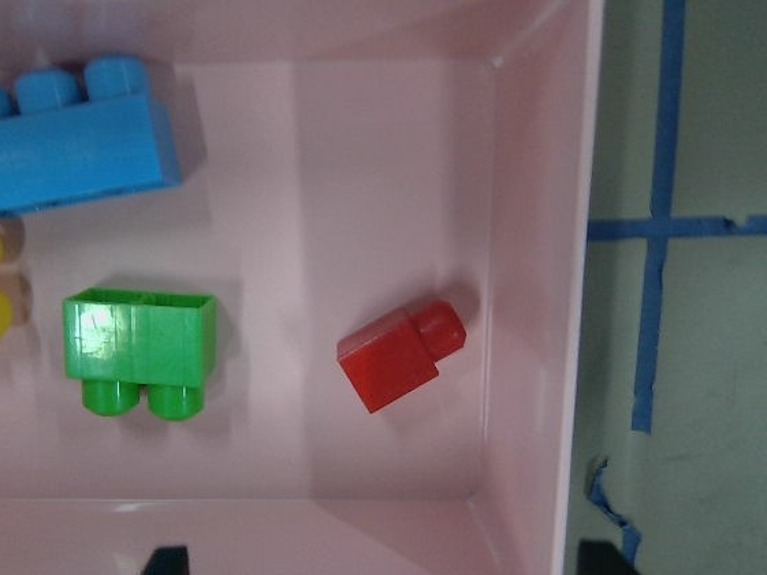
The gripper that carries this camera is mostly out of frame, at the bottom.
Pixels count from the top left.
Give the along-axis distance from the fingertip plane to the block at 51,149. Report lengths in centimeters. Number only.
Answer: 12.8
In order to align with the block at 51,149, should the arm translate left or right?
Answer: left
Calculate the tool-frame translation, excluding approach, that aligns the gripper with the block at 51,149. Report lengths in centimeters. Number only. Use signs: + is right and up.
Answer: [-13.4, 12.1]
